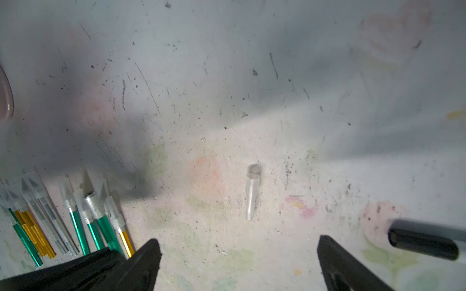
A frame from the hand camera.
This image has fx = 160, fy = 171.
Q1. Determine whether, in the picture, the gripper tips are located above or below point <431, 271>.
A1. above

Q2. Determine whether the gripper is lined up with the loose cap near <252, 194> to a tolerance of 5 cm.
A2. yes

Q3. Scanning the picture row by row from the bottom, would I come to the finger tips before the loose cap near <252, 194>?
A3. yes

